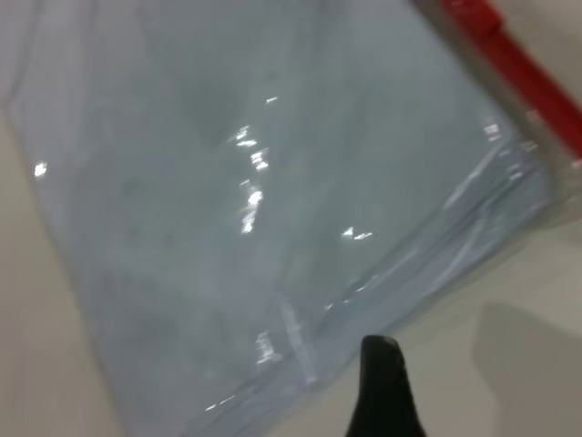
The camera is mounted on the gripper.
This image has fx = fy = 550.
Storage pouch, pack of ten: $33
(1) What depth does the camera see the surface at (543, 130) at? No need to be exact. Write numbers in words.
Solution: Seventeen centimetres.
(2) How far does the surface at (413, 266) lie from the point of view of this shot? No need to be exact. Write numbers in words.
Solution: Nineteen centimetres.
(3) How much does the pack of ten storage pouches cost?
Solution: $33
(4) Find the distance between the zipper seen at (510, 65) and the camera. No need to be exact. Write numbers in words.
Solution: Seventeen centimetres.
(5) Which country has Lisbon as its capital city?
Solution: Portugal
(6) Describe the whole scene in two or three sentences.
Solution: A shiny, grey-blue plastic-covered item lies on a pale surface, with bright glints of light on its wrinkles. A red strip runs along the upper right, and a dark gripper finger pokes in from the bottom. The picture is somewhat blurry.
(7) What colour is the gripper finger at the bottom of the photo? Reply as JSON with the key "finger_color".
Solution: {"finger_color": "black"}
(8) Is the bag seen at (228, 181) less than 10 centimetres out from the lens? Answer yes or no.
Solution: No.
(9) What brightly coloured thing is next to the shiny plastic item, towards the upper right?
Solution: A red strip is next to it.
